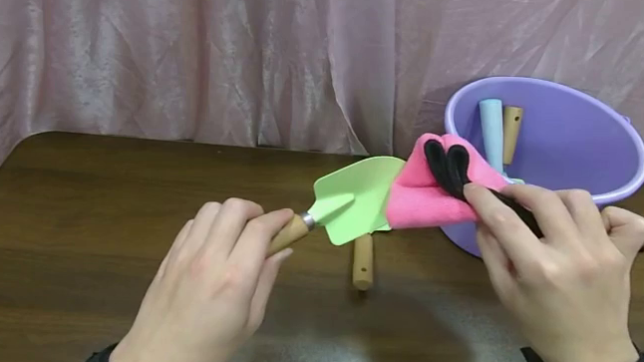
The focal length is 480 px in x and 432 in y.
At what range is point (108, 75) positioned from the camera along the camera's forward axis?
0.604 m

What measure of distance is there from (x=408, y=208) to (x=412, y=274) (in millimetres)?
223

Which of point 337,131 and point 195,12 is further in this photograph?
point 337,131

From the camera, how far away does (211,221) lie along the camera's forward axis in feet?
1.121

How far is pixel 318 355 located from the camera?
0.509m

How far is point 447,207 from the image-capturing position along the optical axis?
37.0cm

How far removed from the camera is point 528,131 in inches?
23.49

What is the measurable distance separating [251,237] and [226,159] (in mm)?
384

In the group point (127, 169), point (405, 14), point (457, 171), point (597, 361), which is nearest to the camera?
point (597, 361)

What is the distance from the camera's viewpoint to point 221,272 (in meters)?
0.319

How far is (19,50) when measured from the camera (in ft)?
1.865

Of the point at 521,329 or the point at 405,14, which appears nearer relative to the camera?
the point at 521,329

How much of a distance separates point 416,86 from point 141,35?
0.344 m

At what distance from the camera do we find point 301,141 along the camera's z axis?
695 millimetres

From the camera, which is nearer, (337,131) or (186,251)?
(186,251)

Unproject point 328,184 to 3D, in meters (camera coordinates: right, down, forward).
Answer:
(0.005, 0.003, 0.393)

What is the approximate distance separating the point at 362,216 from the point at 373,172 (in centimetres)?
4.2

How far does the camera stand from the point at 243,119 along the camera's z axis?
2.140 ft

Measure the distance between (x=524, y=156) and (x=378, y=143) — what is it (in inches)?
7.65

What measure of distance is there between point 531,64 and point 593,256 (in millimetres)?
335

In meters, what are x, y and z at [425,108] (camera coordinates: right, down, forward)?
(0.136, -0.105, 0.620)

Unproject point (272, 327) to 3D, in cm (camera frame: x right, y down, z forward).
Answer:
(-5.3, 17.2, 53.3)

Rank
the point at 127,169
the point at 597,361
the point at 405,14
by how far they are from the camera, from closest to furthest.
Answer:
1. the point at 597,361
2. the point at 405,14
3. the point at 127,169
